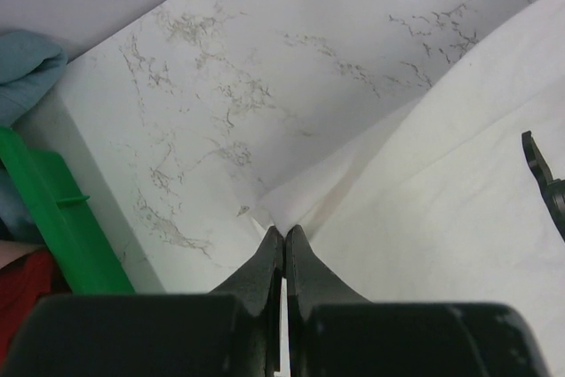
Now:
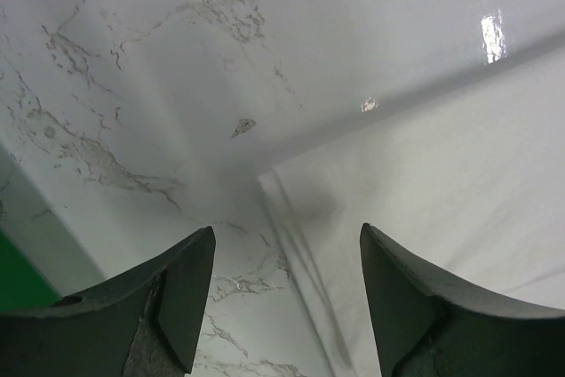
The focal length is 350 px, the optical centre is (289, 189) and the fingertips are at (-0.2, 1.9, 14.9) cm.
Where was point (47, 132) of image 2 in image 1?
[147, 216]
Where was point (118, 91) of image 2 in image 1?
[180, 195]
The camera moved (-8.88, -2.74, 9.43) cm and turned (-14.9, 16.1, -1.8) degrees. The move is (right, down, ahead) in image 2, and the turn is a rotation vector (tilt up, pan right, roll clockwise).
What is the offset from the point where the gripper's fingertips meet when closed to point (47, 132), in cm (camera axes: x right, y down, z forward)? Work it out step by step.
Same point in image 1: (147, 216)
Lens distortion: small
With the camera's turn undone = (147, 216) rotated by (14.9, -16.1, 1.8) degrees = (10, 113)
Disparity in x = 10 − 47 = -37 px
Pixels from centre = 10 − 289 = -279 px
Depth = (focal length × move right − pixels from centre × move ahead) / disparity = (350 × (-8.88) − (-279) × 9.43) / (-37) = (-3108 − (-2630.97)) / (-37) = -477.03 / (-37) = 12.9 cm
Right of the camera = (x − centre x) × depth / focal length = (47 − 289) × 12.9 / 350 = -8.9 cm
Down from the camera = (y − centre y) × depth / focal length = (132 − 189) × 12.9 / 350 = -2.1 cm
From the fingertips = (right, down, depth) − fingertips = (-8.9, -2.1, 12.9) − (-0.2, 1.9, 14.9) = (-8.7, -4.0, -2.0) cm
Would closing now pinch that exact spot? no
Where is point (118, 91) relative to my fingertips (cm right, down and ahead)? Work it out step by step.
Same point in image 1: (180, 195)
Lens distortion: small
With the camera's turn undone = (180, 195) rotated by (14.9, -16.1, 1.8) degrees = (53, 90)
Disparity in x = 53 − 118 = -65 px
Pixels from centre = 53 − 289 = -236 px
Depth = (focal length × move right − pixels from centre × move ahead) / disparity = (350 × (-8.88) − (-236) × 9.43) / (-65) = (-3108 − (-2225.48)) / (-65) = -882.52 / (-65) = 13.6 cm
Right of the camera ≈ -6.7 cm
Down from the camera ≈ -3.9 cm
From the fingertips = (right, down, depth) − fingertips = (-6.7, -3.9, 13.6) − (-0.2, 1.9, 14.9) = (-6.5, -5.8, -1.3) cm
Would closing now pinch that exact spot? no
